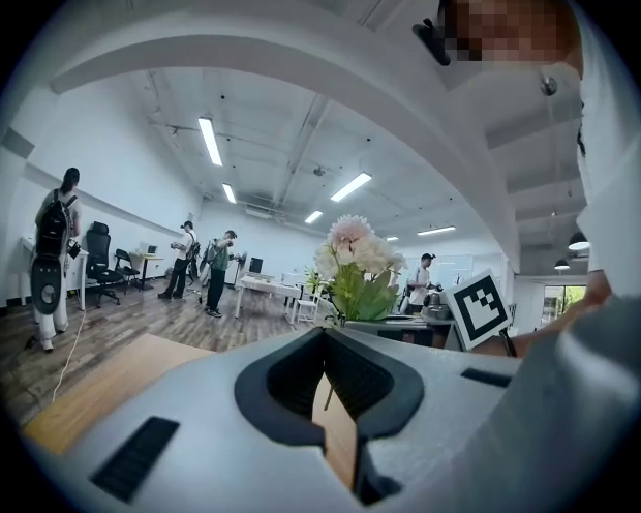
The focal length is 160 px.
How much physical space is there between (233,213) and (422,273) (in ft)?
18.899

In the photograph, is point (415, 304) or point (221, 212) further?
point (221, 212)

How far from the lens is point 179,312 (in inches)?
79.08

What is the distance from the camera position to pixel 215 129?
6.745 feet

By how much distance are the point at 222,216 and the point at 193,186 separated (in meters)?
1.402

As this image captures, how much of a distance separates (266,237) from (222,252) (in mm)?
2733

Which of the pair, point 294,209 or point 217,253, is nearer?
point 217,253

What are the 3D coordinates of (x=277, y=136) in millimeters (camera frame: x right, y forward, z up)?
(-769, 2329, 2165)

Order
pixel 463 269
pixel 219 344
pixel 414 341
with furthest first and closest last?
1. pixel 463 269
2. pixel 219 344
3. pixel 414 341

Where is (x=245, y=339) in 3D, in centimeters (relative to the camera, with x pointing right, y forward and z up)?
(-105.3, 193.0, -117.9)

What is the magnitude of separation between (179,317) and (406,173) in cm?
506.6

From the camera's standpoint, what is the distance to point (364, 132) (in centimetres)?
215.4

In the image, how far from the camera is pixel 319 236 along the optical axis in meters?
5.569

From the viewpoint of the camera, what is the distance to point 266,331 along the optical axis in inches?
92.61

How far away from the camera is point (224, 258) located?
102.69 inches

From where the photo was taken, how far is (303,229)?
18.238 ft

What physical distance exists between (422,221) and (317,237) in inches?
150.65

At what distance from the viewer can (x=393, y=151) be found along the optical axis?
2.416 m

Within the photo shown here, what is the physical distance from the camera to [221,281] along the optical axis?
256.4cm

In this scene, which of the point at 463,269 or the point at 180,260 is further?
the point at 463,269

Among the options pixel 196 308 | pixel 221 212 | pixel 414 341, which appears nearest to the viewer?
pixel 414 341

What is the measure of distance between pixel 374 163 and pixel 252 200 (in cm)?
410.8

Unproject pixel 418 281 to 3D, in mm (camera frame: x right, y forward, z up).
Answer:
(1693, 2440, -445)
